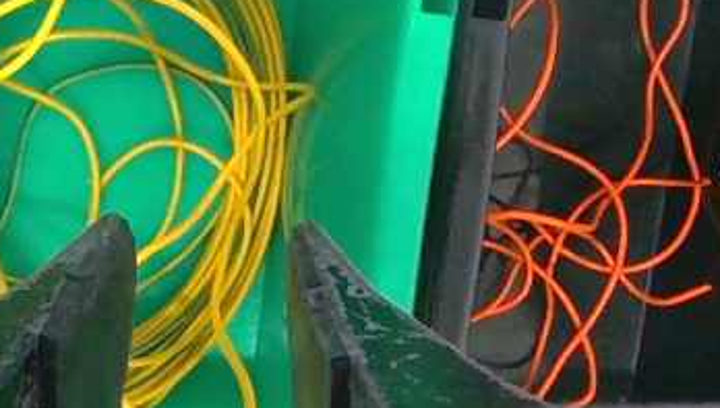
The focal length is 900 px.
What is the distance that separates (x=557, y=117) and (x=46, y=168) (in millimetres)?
144

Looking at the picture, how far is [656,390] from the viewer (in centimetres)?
28.6

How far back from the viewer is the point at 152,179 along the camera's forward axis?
23.2cm

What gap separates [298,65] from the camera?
9.12 inches

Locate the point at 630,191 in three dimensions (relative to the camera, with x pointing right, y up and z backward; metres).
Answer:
(0.079, 0.004, -0.277)

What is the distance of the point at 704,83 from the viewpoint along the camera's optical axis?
0.883ft

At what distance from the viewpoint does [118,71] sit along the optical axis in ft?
0.734

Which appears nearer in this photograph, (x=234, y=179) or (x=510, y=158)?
(x=234, y=179)

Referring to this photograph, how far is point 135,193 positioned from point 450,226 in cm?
9.5

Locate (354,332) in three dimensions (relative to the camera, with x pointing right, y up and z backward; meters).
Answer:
(-0.001, -0.013, -0.096)

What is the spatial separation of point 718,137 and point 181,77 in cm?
15.2

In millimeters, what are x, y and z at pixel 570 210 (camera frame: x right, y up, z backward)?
(60, -1, -271)

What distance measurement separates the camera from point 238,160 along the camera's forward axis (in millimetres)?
228

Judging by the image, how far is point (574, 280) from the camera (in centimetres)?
27.6

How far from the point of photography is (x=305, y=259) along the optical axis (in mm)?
119

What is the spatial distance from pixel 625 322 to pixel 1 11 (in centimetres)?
20.5

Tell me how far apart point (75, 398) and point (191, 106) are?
0.145 meters

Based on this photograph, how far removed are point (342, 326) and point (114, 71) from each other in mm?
148

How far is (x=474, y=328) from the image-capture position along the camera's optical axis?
0.888ft
